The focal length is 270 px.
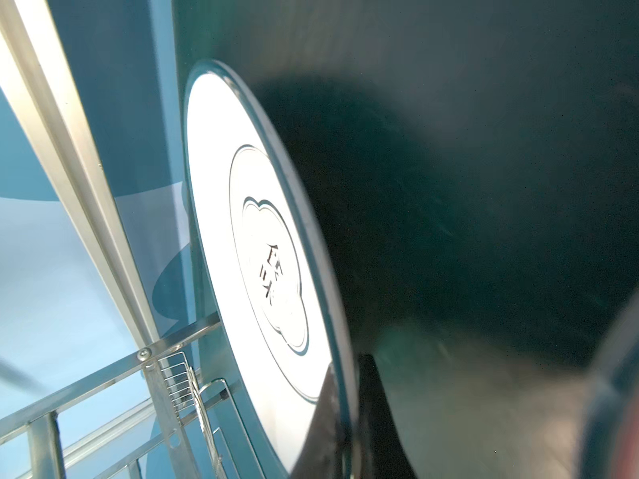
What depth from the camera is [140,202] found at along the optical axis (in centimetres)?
31.1

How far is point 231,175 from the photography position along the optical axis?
0.160 metres

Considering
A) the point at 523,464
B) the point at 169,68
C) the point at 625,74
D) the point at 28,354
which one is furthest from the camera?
the point at 28,354

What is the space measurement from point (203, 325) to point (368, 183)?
0.820 feet

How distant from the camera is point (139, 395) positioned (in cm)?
78.4

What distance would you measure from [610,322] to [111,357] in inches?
26.42

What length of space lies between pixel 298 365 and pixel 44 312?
0.385 meters

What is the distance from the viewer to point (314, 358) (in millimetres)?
136

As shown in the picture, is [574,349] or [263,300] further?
[263,300]

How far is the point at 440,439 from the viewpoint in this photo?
10.2 cm

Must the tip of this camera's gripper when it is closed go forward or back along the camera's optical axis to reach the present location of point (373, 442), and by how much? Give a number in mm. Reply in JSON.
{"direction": "back", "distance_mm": 35}

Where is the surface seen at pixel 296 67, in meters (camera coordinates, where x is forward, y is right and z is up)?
(0.103, -0.008, 0.063)

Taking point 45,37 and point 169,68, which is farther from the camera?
point 169,68

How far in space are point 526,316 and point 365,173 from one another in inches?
2.36

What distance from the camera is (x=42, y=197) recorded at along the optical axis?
10.21 inches

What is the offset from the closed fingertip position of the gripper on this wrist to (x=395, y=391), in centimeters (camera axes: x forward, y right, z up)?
(1.7, 2.4, -1.4)

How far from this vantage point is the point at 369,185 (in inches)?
3.62

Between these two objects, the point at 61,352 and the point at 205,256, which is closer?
the point at 205,256

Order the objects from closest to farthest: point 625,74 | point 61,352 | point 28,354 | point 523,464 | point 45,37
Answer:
1. point 625,74
2. point 523,464
3. point 45,37
4. point 28,354
5. point 61,352

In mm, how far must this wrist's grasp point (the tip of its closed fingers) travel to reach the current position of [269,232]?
76

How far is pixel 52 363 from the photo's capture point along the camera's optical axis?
450mm

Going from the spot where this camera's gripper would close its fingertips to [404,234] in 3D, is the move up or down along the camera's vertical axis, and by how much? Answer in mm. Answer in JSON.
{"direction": "up", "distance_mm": 47}

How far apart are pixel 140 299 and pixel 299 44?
0.367m

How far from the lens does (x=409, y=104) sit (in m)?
0.071

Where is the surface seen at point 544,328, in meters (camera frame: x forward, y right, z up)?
(0.062, 0.055, -0.020)

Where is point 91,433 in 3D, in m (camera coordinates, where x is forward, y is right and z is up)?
(0.758, -0.572, -0.456)

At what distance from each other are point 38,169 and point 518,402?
348 mm
